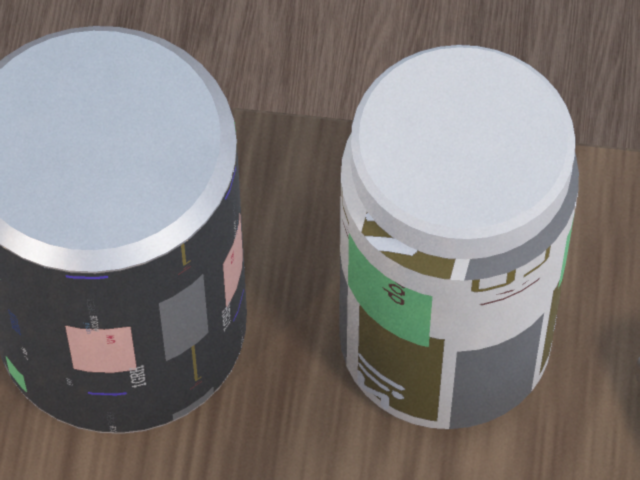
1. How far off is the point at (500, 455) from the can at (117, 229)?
15.2 cm
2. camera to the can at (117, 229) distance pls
67.7 cm
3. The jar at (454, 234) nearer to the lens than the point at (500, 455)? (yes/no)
Yes
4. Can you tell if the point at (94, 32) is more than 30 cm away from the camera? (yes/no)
Yes
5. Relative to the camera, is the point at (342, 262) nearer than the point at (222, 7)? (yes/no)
Yes
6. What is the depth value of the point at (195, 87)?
69.7 cm
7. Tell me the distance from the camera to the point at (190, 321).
72.1 cm
